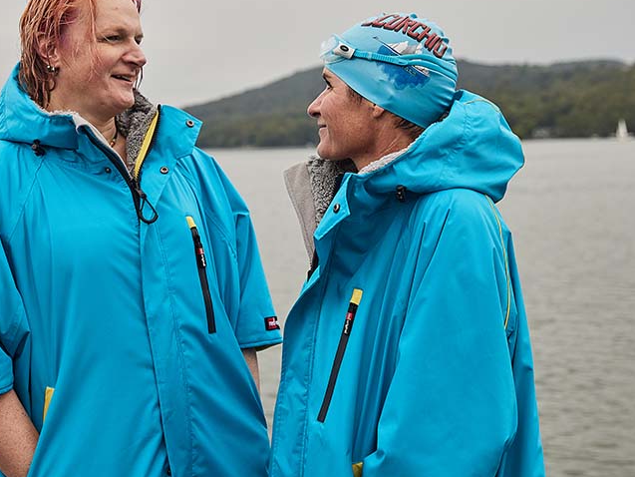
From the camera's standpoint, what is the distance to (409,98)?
9.02 ft

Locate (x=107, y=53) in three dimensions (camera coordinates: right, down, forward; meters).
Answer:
(-0.72, -0.63, 3.06)

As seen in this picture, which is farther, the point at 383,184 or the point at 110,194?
the point at 110,194

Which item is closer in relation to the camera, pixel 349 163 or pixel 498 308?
pixel 498 308

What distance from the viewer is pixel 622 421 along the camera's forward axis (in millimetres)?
12903

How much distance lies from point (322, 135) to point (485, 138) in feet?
1.90

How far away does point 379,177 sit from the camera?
104 inches

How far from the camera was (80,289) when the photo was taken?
2.94 metres

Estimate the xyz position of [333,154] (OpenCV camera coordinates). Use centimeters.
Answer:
(5, -27, 287)

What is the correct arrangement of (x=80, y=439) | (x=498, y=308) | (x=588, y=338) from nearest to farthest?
(x=498, y=308) < (x=80, y=439) < (x=588, y=338)

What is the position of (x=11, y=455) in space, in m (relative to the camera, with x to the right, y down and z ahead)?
(-0.97, 0.69, 2.88)

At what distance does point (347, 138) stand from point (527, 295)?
20505 millimetres

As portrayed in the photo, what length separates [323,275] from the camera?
2.81 metres

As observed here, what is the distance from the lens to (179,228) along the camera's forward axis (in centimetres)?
316

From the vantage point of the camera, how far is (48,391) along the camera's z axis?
2944mm

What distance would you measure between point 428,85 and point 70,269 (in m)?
1.28

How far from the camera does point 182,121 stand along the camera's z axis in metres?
3.33

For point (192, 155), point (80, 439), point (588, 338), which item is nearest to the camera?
point (80, 439)

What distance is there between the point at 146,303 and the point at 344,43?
1.08 metres

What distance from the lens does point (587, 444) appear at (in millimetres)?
12074

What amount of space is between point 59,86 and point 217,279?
90 centimetres

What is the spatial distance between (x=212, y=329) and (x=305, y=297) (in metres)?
0.51

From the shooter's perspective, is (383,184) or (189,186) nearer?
(383,184)
